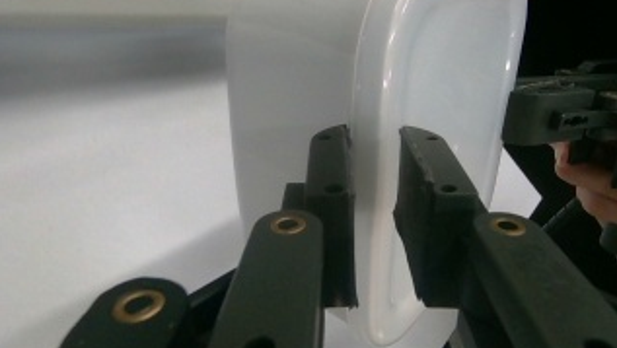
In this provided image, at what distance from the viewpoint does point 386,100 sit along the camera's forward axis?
110 mm

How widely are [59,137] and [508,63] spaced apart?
8.63 inches

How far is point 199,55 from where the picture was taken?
312 millimetres

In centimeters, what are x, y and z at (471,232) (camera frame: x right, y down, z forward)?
(3.0, 1.1, 7.4)

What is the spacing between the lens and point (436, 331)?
303 millimetres

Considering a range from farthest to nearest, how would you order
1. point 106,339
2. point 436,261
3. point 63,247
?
point 63,247 → point 436,261 → point 106,339

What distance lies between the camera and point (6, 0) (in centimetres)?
23.1

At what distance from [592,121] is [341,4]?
0.130 metres

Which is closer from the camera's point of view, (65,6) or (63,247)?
(63,247)

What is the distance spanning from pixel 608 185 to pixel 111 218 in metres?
0.255

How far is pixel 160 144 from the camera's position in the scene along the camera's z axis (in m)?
0.256

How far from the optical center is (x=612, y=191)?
20.8cm

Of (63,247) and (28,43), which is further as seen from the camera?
(28,43)

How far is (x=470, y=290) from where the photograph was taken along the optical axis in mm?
78

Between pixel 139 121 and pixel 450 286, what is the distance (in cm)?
22.0

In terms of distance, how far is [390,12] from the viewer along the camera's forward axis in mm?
106

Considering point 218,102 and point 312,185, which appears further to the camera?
point 218,102

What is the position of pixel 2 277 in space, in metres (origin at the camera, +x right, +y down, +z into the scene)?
(-0.123, 0.042, 0.182)

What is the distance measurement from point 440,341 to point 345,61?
0.822 ft

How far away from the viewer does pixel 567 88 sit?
18.0 cm

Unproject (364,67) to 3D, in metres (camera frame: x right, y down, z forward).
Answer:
(0.015, -0.028, 0.111)

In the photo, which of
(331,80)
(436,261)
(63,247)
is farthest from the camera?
(63,247)
